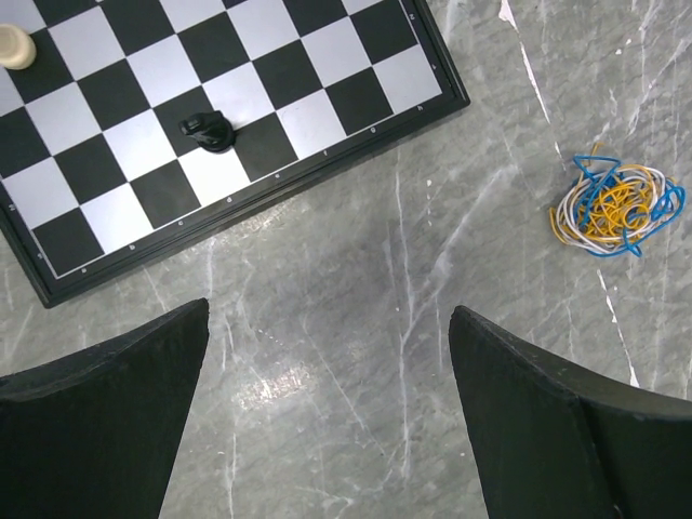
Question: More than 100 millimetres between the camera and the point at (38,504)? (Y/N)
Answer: N

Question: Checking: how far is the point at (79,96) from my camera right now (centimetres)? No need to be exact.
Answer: 27

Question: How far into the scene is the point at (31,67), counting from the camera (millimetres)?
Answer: 267

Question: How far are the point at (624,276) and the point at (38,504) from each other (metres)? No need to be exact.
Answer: 0.37

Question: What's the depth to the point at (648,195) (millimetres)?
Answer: 273

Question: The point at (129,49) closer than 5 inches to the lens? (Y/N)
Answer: N

